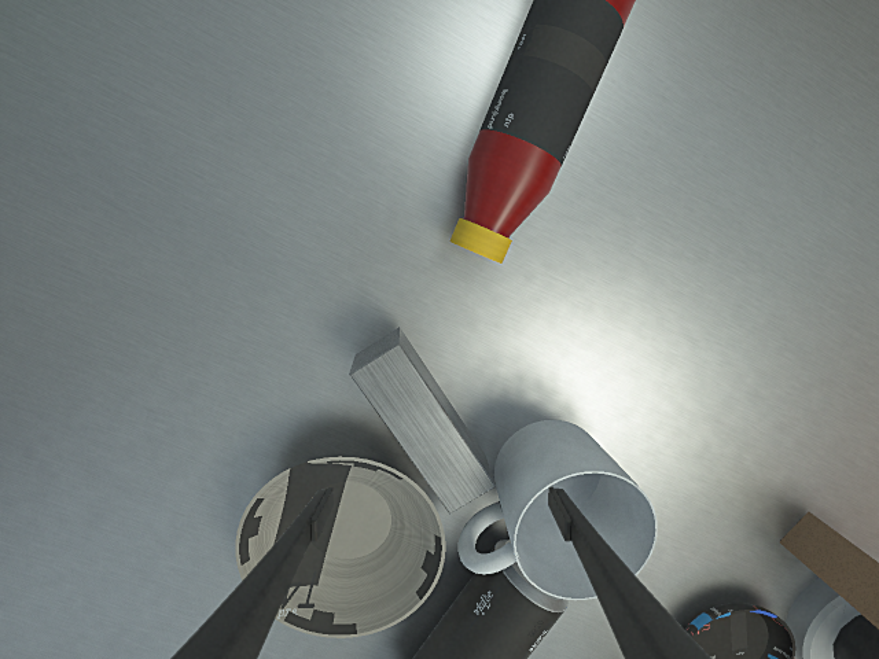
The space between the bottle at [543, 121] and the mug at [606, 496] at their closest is 0.10 metres.
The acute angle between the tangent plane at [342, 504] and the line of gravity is 90 degrees.
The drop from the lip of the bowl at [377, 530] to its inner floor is 0.03 metres.
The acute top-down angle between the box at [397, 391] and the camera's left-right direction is 58 degrees.
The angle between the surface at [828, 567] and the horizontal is 90 degrees.
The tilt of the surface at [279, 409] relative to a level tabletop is 0 degrees.
